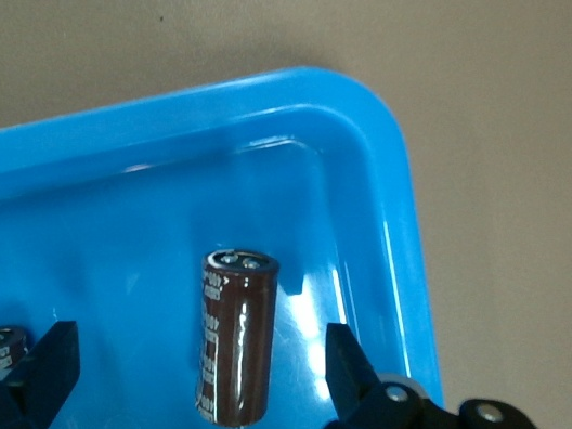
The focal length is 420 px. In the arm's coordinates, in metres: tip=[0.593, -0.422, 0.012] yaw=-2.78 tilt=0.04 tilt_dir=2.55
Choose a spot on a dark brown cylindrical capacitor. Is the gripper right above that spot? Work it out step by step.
Dark brown cylindrical capacitor: pixel (238, 278)
Spot straight below the gripper: (202, 345)
Gap right in the picture ~ 0.014 m
Gap up in the picture ~ 0.032 m
Picture right, in the arm's axes = (cos(yaw), sin(yaw)) = (cos(-2.78), sin(-2.78)) = (-0.935, -0.354)
Picture up, in the arm's axes = (-sin(yaw), cos(yaw)) = (0.354, -0.935)
Move = gap right * picture right + gap up * picture up = 0.014 * (-0.935, -0.354) + 0.032 * (0.354, -0.935) = (-0.002, -0.035) m
Goal = tip + move = (0.593, -0.422) + (-0.002, -0.035) = (0.591, -0.457) m
Length of the move = sqrt((-0.002)**2 + (-0.035)**2) = 0.035 m
Lined up (within 0.02 m)? 0.035 >= 0.02, so no
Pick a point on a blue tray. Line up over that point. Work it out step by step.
Blue tray: pixel (81, 217)
Spot straight below the gripper: (202, 345)
Gap right in the picture ~ -0.050 m
Gap up in the picture ~ 0.050 m
Picture right, in the arm's axes = (cos(yaw), sin(yaw)) = (cos(-2.78), sin(-2.78)) = (-0.935, -0.354)
Picture up, in the arm's axes = (-sin(yaw), cos(yaw)) = (0.354, -0.935)
Move = gap right * picture right + gap up * picture up = -0.050 * (-0.935, -0.354) + 0.050 * (0.354, -0.935) = (0.064, -0.029) m
Goal = tip + move = (0.593, -0.422) + (0.064, -0.029) = (0.657, -0.451) m
Length of the move = sqrt(0.064**2 + (-0.029)**2) = 0.070 m
Lined up to begin with (within 0.02 m)? 0.070 >= 0.02, so no
